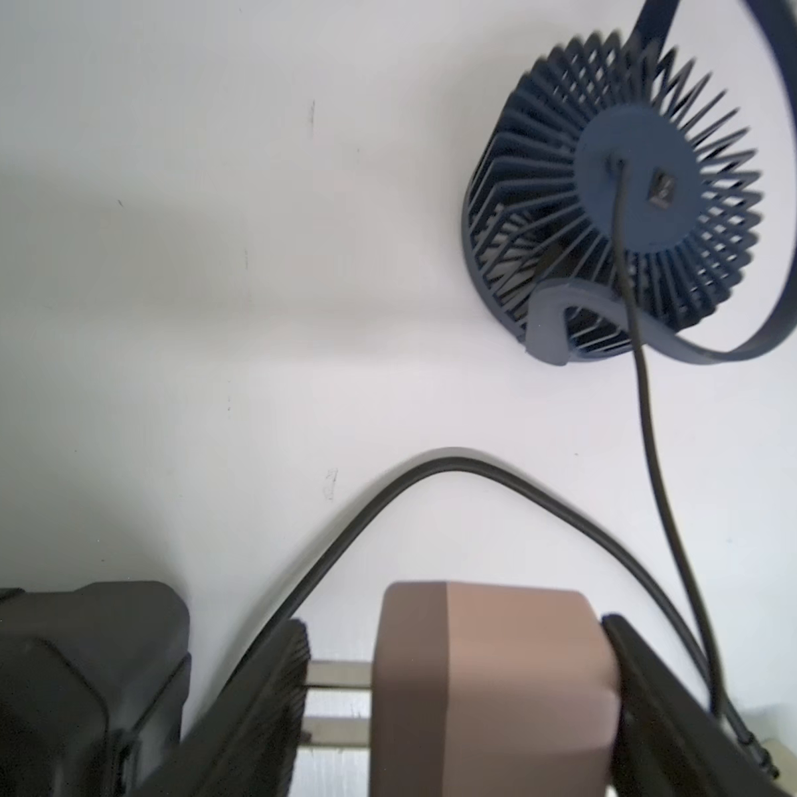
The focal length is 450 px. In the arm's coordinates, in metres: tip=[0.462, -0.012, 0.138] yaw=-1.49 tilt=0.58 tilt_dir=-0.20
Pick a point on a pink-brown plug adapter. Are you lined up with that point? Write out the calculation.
Pink-brown plug adapter: at (493, 689)
Going straight down, the gripper lands at: (453, 641)
Offset right in the picture ≈ 0.001 m
Offset up in the picture ≈ 0.005 m (measured parallel to the ground, though from here the point appears below the landing spot)
Picture right, in the arm's axes = (cos(yaw), sin(yaw)) = (cos(-1.49), sin(-1.49)) = (0.081, -0.997)
Picture up, in the arm's axes = (-sin(yaw), cos(yaw)) = (0.997, 0.081)
Move = offset right * picture right + offset up * picture up = 0.001 * (0.081, -0.997) + 0.005 * (0.997, 0.081) = (0.005, -0.001) m
New position = tip + move = (0.462, -0.012) + (0.005, -0.001) = (0.467, -0.013) m
Distance to move = sqrt(0.005^2 + (-0.001)^2) = 0.005 m
Lined up (within 0.02 m)? 0.005 < 0.02, so yes
